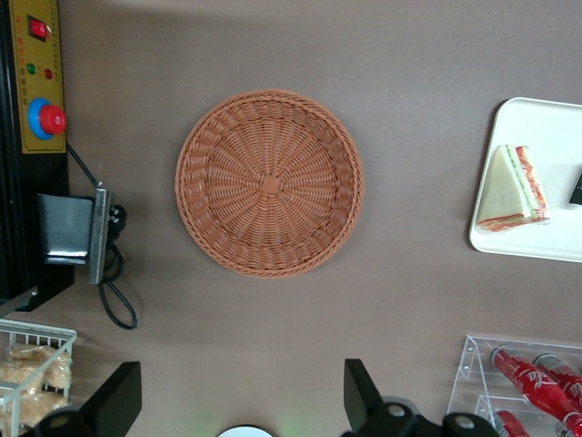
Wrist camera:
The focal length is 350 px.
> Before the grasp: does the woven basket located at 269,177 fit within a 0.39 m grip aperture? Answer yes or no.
yes
